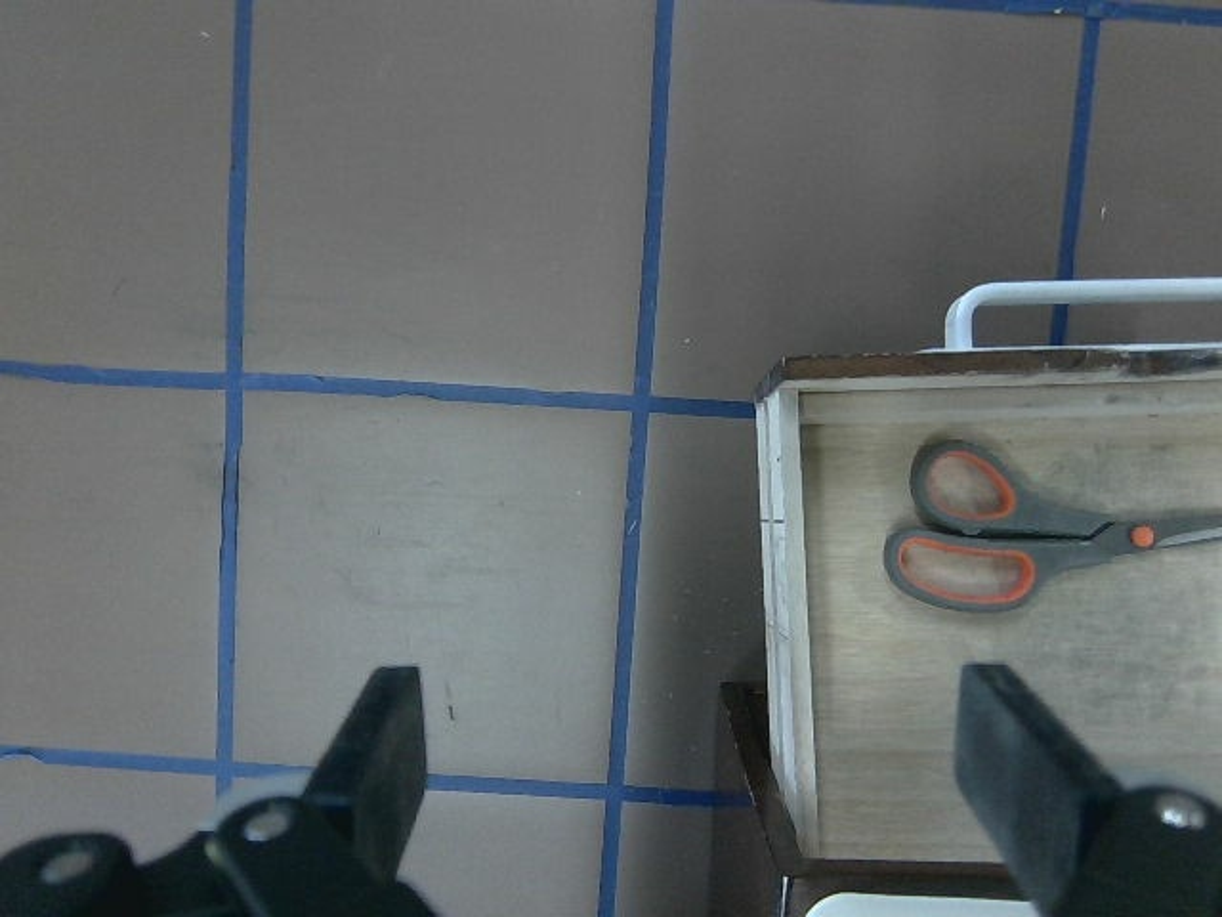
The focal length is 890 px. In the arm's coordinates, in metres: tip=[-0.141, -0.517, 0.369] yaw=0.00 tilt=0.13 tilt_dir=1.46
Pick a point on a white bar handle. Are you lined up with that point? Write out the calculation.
White bar handle: at (1177, 287)
Going straight down, the gripper lands at: (651, 475)
Gap right in the image ≈ 0.229 m
Gap up in the image ≈ 0.093 m
Image right, in the arm's axes = (cos(yaw), sin(yaw)) = (cos(0.00), sin(0.00)) = (1.000, 0.000)
Image up, in the arm's axes = (-sin(yaw), cos(yaw)) = (0.000, 1.000)
Move = gap right × image right + gap up × image up = 0.229 × (1.000, 0.000) + 0.093 × (0.000, 1.000) = (0.229, 0.093) m
New position = tip + move = (-0.141, -0.517) + (0.229, 0.093) = (0.088, -0.424) m
Length of the move = √(0.229² + 0.093²) = 0.247 m
Lined up (within 0.02 m)? 0.247 ≥ 0.02, so no
